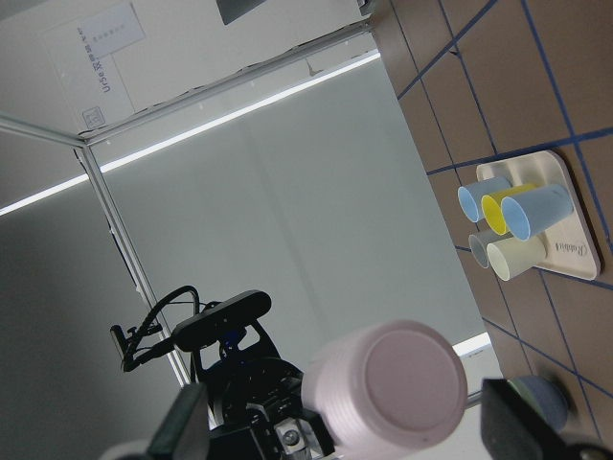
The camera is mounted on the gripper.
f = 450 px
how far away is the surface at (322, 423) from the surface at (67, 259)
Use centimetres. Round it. ~234 cm
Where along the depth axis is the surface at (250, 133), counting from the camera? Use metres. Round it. 2.17 m, roughly.
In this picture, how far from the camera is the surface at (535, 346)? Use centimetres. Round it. I'd say 106 cm.
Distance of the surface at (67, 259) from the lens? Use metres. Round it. Depth: 2.25 m.
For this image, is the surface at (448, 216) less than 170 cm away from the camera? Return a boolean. true
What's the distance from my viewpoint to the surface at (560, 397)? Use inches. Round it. About 40 in.
